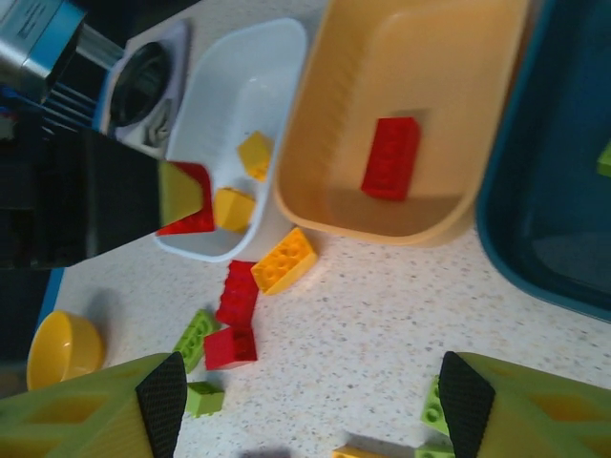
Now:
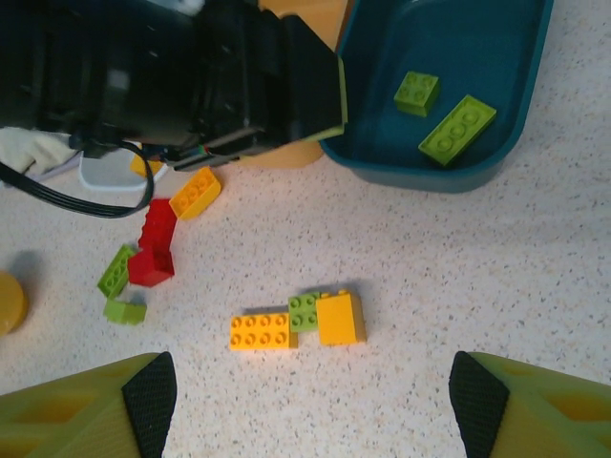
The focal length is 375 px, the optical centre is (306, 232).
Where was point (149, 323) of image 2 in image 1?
[227, 415]
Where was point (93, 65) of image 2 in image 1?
moved
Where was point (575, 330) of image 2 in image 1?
out of view
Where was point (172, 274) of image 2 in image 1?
[254, 359]
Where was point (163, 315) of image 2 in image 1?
[244, 409]
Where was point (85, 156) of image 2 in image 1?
moved
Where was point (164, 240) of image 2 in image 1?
[245, 314]
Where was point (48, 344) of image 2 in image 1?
hidden
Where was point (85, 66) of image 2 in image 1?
moved
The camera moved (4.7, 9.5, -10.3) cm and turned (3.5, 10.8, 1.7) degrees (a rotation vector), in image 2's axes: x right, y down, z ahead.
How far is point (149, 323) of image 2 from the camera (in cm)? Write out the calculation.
Same point in image 1: (227, 415)
Lens distortion: small
Without the rotation = (227, 415) rotated by (-3.5, -10.8, -1.7) degrees = (151, 460)
Shift in y = 460 - 323 = 137 px
Pixels from centre = 460 - 232 = 228 px
Depth = (focal length * move down - pixels from centre * move ahead) / shift = (375 * 9.5 - 228 * (-10.3)) / 137 = (3562.5 - (-2348.4)) / 137 = 5910.9 / 137 = 43.1 cm
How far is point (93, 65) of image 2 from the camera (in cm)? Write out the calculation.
Same point in image 1: it moved, so can't triangulate
Estimated depth ≈ 12.2 cm
